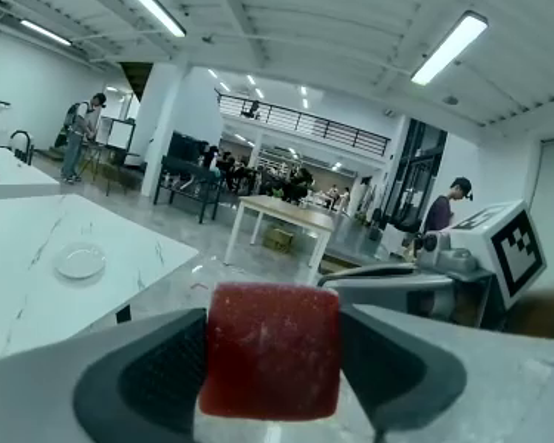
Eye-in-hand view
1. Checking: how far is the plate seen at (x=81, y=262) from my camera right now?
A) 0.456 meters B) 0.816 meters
A) 0.456 meters
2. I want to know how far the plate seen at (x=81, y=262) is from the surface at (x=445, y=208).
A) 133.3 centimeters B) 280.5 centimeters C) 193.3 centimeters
B) 280.5 centimeters
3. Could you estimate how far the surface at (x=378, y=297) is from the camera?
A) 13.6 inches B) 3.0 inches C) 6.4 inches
C) 6.4 inches
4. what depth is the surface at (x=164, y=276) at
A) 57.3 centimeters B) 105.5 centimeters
A) 57.3 centimeters
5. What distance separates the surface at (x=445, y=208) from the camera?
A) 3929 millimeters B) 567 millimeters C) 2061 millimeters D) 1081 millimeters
C) 2061 millimeters
